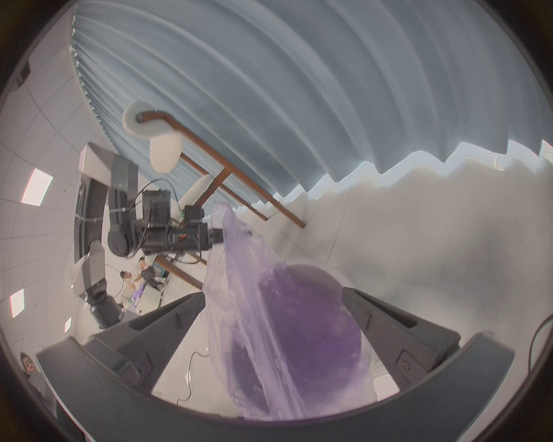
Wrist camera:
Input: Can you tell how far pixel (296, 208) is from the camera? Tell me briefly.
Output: Close to 0.761 meters.
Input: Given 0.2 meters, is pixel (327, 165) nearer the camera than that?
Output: no
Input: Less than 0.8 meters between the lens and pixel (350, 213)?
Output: yes
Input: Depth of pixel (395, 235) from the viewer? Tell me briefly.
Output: Roughly 0.328 meters.
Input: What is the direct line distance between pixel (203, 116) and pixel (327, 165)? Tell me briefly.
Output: The distance is about 0.607 meters.
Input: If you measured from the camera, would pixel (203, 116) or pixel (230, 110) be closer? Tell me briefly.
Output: Looks like pixel (230, 110).
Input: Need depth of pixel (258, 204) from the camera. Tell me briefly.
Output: Estimated at 1.081 meters.
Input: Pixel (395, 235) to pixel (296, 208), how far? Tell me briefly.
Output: Close to 0.494 meters.
